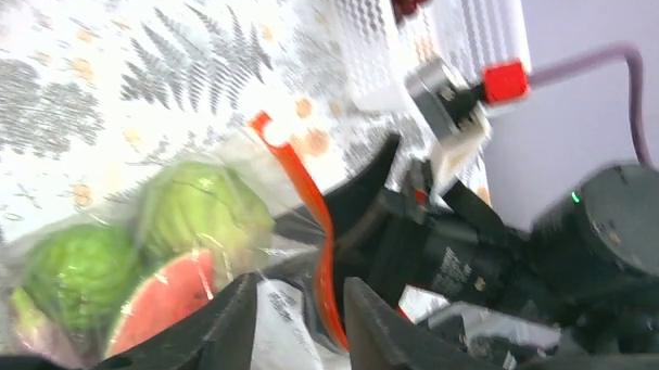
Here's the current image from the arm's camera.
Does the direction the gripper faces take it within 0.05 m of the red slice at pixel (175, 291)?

No

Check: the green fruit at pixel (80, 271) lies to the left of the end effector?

Yes

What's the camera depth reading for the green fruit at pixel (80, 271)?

0.265 m

